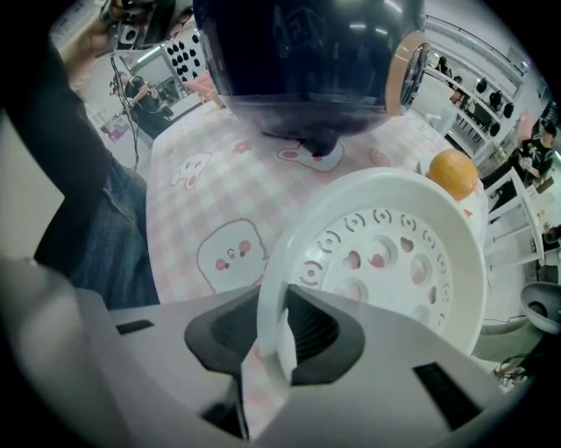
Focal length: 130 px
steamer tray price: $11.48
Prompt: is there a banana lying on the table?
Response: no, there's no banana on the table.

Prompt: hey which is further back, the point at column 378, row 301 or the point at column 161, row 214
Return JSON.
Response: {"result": "point at column 161, row 214"}

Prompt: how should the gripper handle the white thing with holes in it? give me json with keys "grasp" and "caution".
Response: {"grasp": "pinch the rim between the two fingers", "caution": "grip gently and keep it steady so it doesn't tilt or slip"}

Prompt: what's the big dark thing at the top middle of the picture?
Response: it looks like a shiny dark blue kitchen appliance with a tan strip on its side.

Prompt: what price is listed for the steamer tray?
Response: $11.48

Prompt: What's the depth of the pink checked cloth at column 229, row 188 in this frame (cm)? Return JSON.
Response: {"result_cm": 17.0}

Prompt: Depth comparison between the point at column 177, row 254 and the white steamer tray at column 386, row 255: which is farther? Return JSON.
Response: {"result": "point at column 177, row 254"}

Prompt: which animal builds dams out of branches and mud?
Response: a beaver

